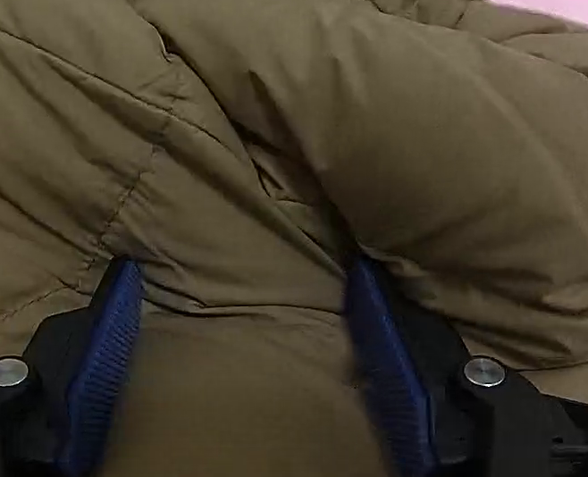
Question: Along the viewing direction, how far away is point 205,162?
(a) 10.2 centimetres
(b) 18.9 centimetres
Answer: (a)

Question: Nearer to camera: point 342,148, or point 63,439?
(a) point 63,439
(b) point 342,148
Answer: (a)

Question: Can you estimate how far point 205,162 is from point 365,126?
(a) 20.6 centimetres
(b) 10.9 centimetres
(c) 3.1 centimetres
(d) 5.8 centimetres
Answer: (c)

Question: what is distance of point 84,173 to the camera
(a) 10.0 centimetres
(b) 6.1 centimetres
(c) 3.7 centimetres
(d) 16.6 centimetres
Answer: (a)

Question: is the camera less than 4 centimetres away from point 17,112
(a) No
(b) Yes
Answer: (a)

Question: How far away from the viewer does point 365,126 sit?
(a) 9.3 centimetres
(b) 14.2 centimetres
Answer: (a)

